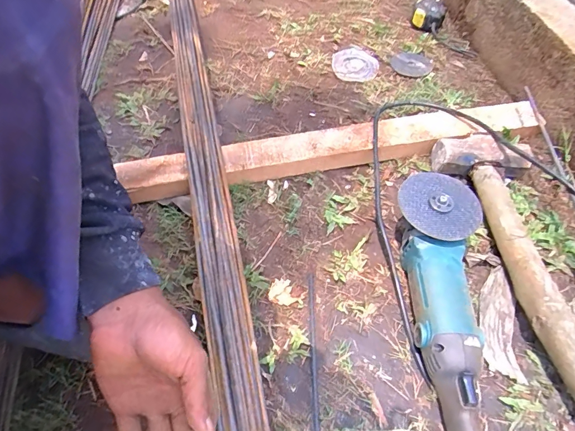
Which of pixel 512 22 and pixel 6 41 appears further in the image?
pixel 512 22

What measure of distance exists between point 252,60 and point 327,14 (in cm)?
20.3

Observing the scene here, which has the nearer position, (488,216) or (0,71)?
(0,71)

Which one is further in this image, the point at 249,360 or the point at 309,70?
the point at 309,70

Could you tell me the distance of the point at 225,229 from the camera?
0.469m

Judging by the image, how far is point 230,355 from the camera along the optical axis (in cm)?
37.9

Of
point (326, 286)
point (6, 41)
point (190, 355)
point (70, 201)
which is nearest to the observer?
point (6, 41)

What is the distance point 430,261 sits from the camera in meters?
0.440

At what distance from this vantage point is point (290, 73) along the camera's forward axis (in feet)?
2.359

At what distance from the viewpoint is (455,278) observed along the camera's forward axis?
0.431m

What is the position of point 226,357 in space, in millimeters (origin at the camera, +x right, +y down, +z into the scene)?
(-61, 142, 379)

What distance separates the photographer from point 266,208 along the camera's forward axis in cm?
55.6

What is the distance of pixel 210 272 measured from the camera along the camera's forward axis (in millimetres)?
438

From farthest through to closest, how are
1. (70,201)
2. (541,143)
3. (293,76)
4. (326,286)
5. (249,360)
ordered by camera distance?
(293,76) > (541,143) > (326,286) > (249,360) > (70,201)

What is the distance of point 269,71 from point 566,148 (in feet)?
1.676

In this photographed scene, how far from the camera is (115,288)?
12.24 inches

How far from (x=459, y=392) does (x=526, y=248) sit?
202 millimetres

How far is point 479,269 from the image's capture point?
0.493 metres

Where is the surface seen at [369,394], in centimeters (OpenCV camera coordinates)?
(8.9, 19.4, 41.0)

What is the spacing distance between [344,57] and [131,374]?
656mm

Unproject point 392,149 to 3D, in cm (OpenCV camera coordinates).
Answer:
(16.1, -10.1, 58.4)

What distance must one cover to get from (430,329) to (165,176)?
1.326 feet

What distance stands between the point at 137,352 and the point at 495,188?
1.595 feet
